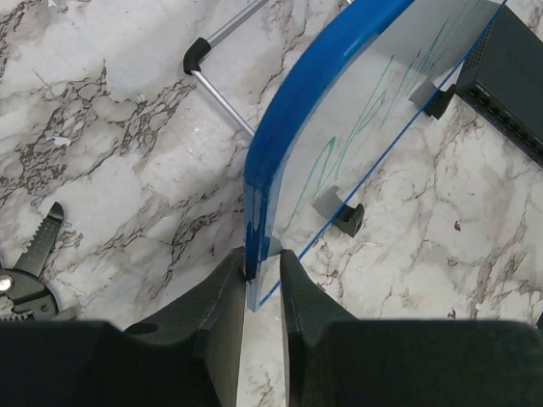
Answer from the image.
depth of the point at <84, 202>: 22.5 cm
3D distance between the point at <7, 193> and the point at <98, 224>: 5.0 cm
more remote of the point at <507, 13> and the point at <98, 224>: The point at <507, 13>
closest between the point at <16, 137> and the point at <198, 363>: The point at <198, 363>
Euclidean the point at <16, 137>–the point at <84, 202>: 5.0 cm
